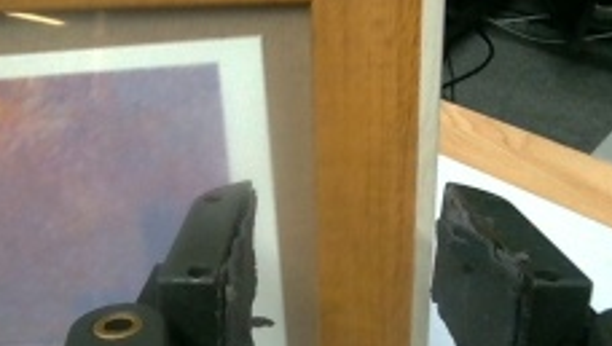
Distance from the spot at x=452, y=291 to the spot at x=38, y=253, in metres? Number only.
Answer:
0.089
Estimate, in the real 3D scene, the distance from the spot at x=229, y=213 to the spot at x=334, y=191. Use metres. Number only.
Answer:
0.023
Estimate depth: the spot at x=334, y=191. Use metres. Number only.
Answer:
0.106
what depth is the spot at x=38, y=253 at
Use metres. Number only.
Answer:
0.127
